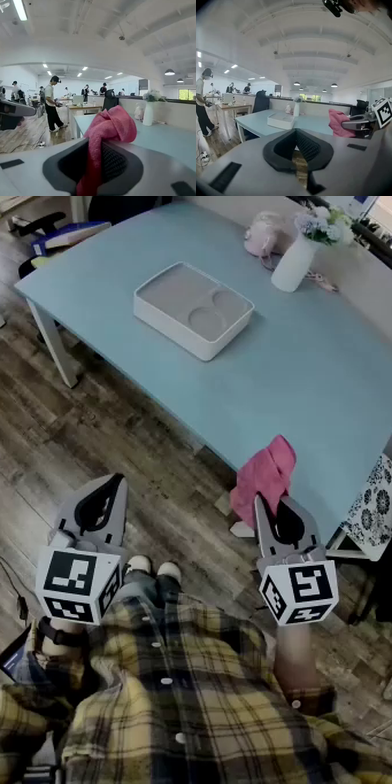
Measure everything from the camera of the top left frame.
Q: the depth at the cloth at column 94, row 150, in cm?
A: Looks like 8.3 centimeters.
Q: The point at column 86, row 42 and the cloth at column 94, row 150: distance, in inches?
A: Somewhere around 139.5 inches.
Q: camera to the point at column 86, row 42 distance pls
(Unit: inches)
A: Maybe 108.1 inches.
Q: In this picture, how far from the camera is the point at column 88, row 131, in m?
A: 0.106 meters or so.
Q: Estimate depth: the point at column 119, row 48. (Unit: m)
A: That's 3.321 meters.
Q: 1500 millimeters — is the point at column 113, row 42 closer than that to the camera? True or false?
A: false
